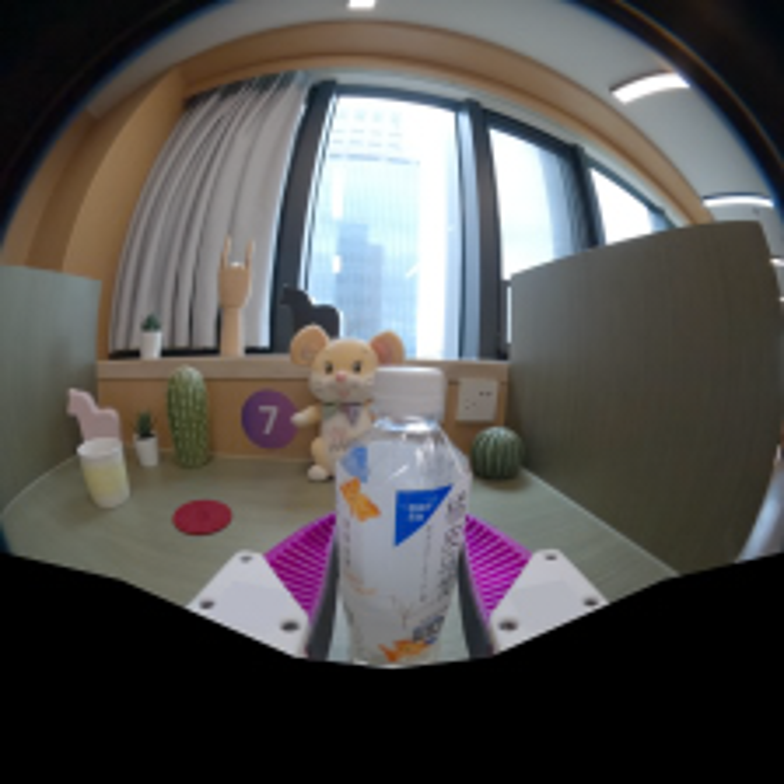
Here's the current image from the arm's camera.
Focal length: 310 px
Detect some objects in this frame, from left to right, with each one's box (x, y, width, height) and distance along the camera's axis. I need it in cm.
1. small potted plant: [133, 410, 25, 56], 42.0 cm
2. small potted plant: [140, 315, 21, 45], 49.9 cm
3. tall green cactus: [168, 364, 42, 105], 44.9 cm
4. red round coaster: [172, 500, 59, 36], 32.1 cm
5. wooden hand model: [220, 238, 36, 119], 58.6 cm
6. mouse plush toy: [290, 326, 116, 154], 46.2 cm
7. white wall socket: [455, 378, 42, 46], 61.7 cm
8. round green cactus: [472, 427, 53, 53], 49.4 cm

